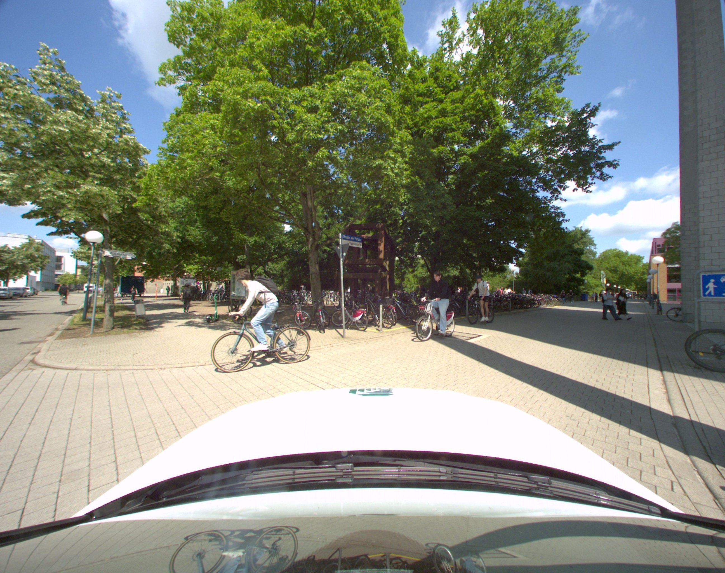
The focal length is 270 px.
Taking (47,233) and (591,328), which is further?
(47,233)

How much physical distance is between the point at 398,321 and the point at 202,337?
6.64 metres

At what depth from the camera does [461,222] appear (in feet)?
43.1

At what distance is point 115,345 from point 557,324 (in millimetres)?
14586

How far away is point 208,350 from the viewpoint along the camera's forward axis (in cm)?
610

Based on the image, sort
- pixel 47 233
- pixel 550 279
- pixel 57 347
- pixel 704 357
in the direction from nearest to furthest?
pixel 704 357, pixel 57 347, pixel 47 233, pixel 550 279

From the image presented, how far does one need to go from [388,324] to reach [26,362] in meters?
8.47

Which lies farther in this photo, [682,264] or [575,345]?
[682,264]

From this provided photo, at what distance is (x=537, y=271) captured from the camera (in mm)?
41719

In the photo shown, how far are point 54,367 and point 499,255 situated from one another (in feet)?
54.5

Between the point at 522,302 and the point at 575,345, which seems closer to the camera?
the point at 575,345

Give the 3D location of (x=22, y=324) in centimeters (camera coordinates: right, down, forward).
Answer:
(-1377, 155, 1082)

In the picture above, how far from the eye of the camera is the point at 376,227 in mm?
14522

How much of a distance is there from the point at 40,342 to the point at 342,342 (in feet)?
27.1

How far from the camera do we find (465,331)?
28.5 ft

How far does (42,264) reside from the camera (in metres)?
45.7

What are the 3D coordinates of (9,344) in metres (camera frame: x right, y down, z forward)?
(-9.44, 1.54, 7.15)

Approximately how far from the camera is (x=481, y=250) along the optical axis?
13.6 m

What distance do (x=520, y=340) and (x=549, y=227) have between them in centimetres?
1546

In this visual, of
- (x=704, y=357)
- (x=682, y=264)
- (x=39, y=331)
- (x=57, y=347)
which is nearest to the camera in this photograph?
(x=704, y=357)

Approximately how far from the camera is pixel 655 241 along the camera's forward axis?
173 ft

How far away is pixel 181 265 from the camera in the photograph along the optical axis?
43361 mm

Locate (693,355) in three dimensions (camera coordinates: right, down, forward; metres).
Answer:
(7.01, 1.50, 5.83)
